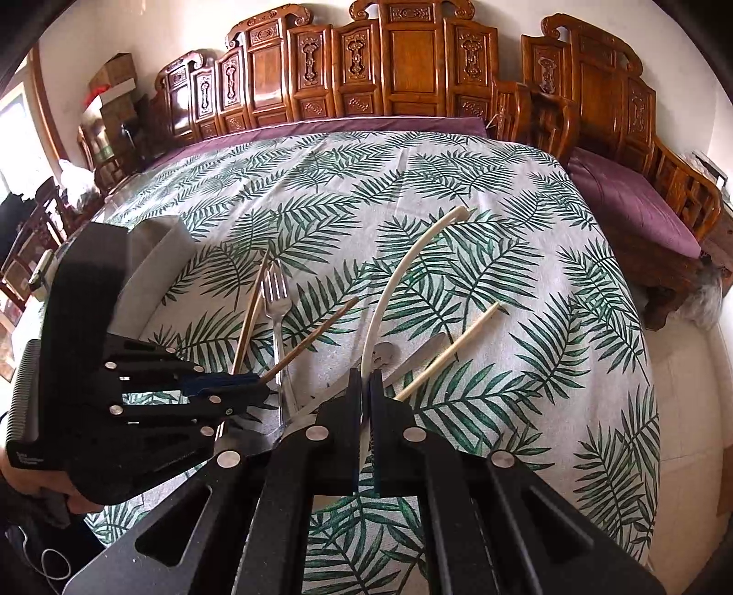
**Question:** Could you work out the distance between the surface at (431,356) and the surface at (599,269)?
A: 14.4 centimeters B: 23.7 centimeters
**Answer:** B

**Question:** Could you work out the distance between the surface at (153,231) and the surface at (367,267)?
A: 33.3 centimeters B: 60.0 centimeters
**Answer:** A

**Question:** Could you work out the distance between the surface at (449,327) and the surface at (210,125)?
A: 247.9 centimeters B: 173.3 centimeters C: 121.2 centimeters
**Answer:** B

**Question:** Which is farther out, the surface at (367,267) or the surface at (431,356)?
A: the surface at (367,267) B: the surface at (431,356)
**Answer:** A

